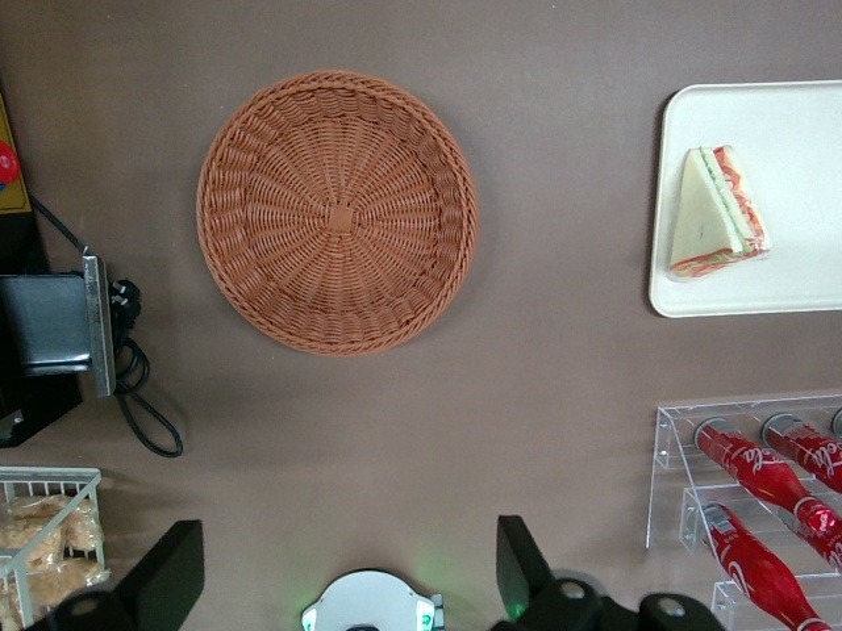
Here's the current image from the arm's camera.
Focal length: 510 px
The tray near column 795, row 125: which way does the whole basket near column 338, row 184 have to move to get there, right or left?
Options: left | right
right
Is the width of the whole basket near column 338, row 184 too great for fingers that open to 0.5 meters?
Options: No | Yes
No
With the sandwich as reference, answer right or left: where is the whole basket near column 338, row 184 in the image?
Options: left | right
left
